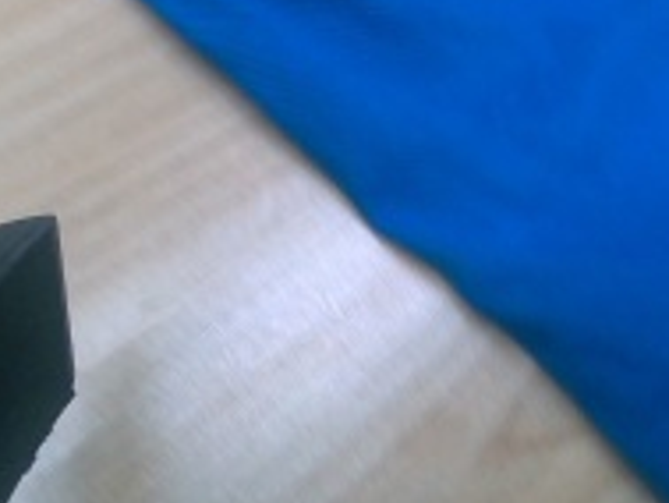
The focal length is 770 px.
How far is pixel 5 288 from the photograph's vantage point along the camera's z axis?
0.249ft

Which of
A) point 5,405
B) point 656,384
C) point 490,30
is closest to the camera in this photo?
point 5,405

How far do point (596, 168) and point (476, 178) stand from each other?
0.022 meters

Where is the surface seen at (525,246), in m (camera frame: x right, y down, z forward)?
(0.032, -0.001, 0.130)

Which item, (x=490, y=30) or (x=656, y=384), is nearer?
(x=656, y=384)

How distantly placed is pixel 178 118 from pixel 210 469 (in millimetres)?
60

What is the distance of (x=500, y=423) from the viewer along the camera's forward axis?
0.123 metres

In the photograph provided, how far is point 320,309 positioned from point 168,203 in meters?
0.031

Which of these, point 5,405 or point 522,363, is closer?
point 5,405

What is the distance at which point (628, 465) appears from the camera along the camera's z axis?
12.3 centimetres

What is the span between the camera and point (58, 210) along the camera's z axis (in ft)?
0.419

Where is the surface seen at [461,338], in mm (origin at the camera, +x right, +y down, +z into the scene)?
(21, 14, 127)

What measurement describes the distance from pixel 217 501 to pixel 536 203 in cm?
7.1

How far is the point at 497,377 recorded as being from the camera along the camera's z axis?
12.5 cm

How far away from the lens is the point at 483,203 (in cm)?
13.2

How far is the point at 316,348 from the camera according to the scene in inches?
4.90

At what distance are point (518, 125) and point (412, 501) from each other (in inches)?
2.63

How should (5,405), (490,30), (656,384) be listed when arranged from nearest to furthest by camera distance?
1. (5,405)
2. (656,384)
3. (490,30)

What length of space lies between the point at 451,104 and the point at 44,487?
0.091 meters

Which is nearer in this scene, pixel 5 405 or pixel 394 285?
pixel 5 405

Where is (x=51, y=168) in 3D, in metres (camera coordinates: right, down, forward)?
(-0.048, -0.014, 0.130)

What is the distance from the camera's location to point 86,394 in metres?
0.118

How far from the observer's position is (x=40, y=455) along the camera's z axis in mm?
115
